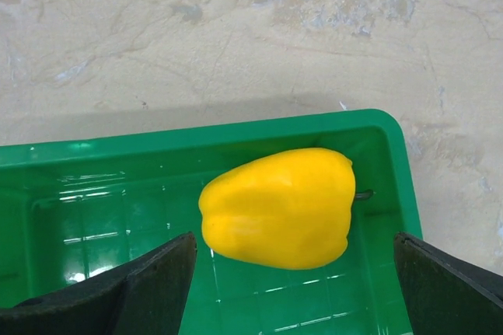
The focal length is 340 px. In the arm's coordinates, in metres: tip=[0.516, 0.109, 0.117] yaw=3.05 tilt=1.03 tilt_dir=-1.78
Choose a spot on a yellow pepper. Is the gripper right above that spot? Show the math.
Yellow pepper: pixel (275, 204)
Where the gripper would land: (284, 245)
Offset right in the picture ≈ -0.005 m
Offset up in the picture ≈ 0.021 m
Picture right, in the arm's axes = (cos(yaw), sin(yaw)) = (cos(3.05), sin(3.05)) = (-0.996, 0.091)
Picture up, in the arm's axes = (-sin(yaw), cos(yaw)) = (-0.091, -0.996)
Move = offset right × picture right + offset up × picture up = -0.005 × (-0.996, 0.091) + 0.021 × (-0.091, -0.996) = (0.003, -0.021) m
Goal = tip + move = (0.516, 0.109) + (0.003, -0.021) = (0.519, 0.088) m
Distance to move = √(0.003² + (-0.021)²) = 0.021 m
Lined up (within 0.02 m)? 0.021 ≥ 0.02, so no
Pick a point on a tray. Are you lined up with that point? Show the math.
Tray: pixel (74, 204)
Where the gripper would land: (284, 245)
Offset right in the picture ≈ -0.128 m
Offset up in the picture ≈ 0.026 m
Picture right, in the arm's axes = (cos(yaw), sin(yaw)) = (cos(3.05), sin(3.05)) = (-0.996, 0.091)
Picture up, in the arm's axes = (-sin(yaw), cos(yaw)) = (-0.091, -0.996)
Move = offset right × picture right + offset up × picture up = -0.128 × (-0.996, 0.091) + 0.026 × (-0.091, -0.996) = (0.125, -0.038) m
Goal = tip + move = (0.516, 0.109) + (0.125, -0.038) = (0.641, 0.071) m
Distance to move = √(0.125² + (-0.038)²) = 0.131 m
Lined up (within 0.02 m)? 0.131 ≥ 0.02, so no
